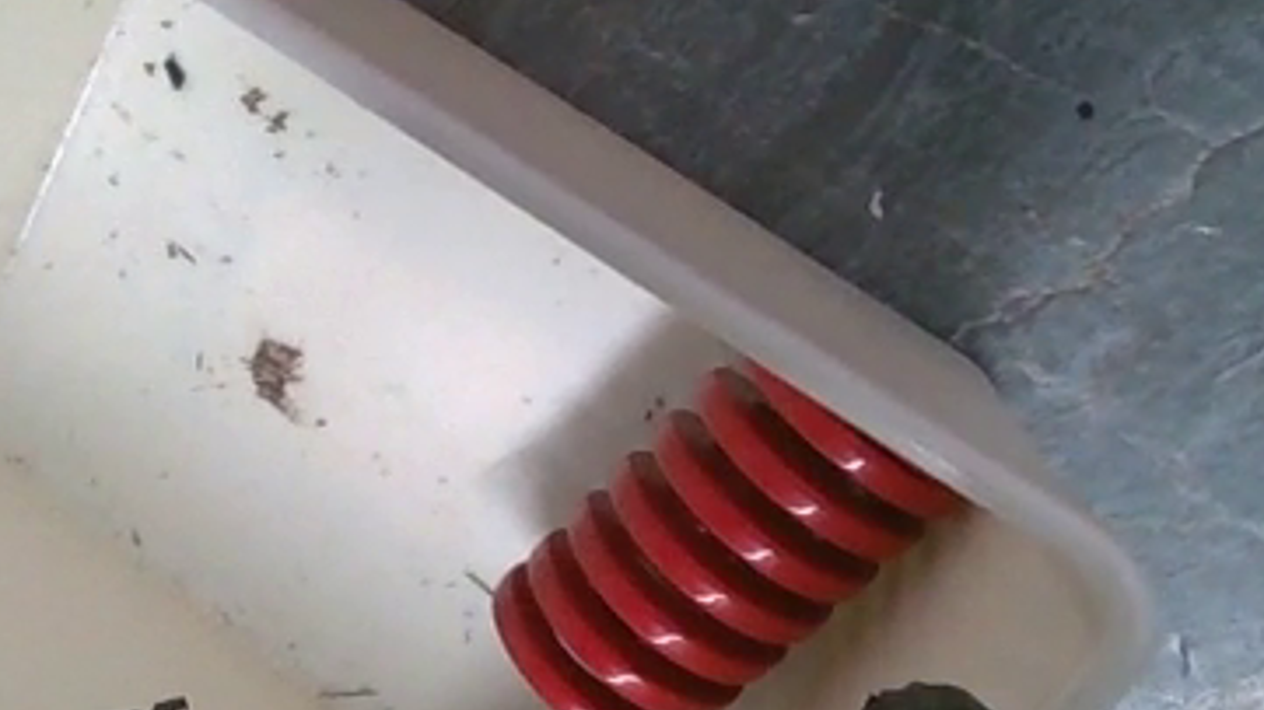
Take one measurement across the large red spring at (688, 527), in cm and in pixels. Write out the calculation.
Real span ≈ 2.7 cm
Endpoints: (630, 459), (789, 645)
Apparent span = √((789 - 630)² + (645 - 459)²) = 245 px
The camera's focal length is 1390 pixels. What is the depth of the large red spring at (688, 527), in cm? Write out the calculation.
Depth = focal length × real span / apparent span = 1390 × 2.7 / 245 = 15.3 cm
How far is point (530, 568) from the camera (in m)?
0.166
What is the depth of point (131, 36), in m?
0.194
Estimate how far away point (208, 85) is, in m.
0.192
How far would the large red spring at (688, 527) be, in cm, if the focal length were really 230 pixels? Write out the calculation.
Depth = focal length × real span / apparent span = 230 × 2.7 / 245 = 2.5 cm
